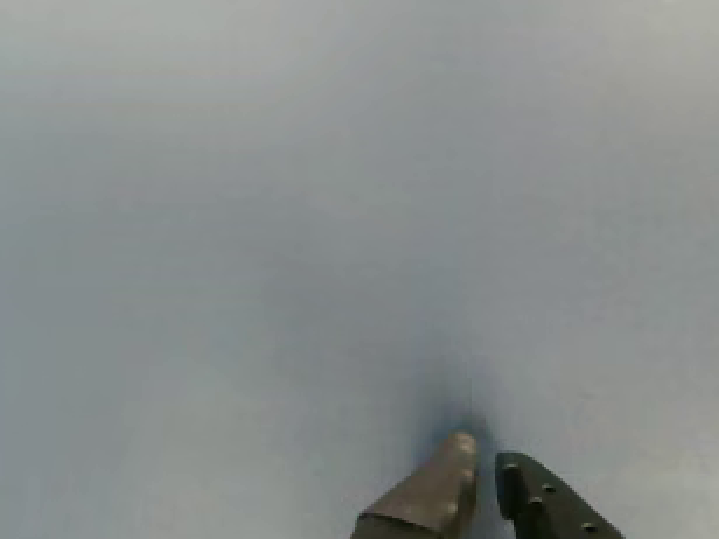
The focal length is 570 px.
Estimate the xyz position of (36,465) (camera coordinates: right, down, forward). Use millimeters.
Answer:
(-68, 42, 125)

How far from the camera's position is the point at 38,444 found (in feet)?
0.411

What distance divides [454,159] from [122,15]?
0.266 feet

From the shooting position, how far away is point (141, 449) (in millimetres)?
122

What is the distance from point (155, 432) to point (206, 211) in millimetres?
48

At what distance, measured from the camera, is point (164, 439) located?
12.2 centimetres

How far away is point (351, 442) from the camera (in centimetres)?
11.7

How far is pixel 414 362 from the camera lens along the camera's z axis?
11.8 centimetres

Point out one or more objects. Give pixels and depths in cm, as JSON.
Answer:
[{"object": "bench", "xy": [412, 80], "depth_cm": 12.4}]

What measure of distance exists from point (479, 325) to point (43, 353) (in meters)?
0.093

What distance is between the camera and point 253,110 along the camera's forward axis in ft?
0.419

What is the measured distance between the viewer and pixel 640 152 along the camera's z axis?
4.59 inches

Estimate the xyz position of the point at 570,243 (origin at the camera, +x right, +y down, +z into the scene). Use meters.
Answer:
(0.044, -0.005, 0.116)

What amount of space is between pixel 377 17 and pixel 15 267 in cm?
9.6

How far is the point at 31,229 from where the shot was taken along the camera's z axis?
0.428ft
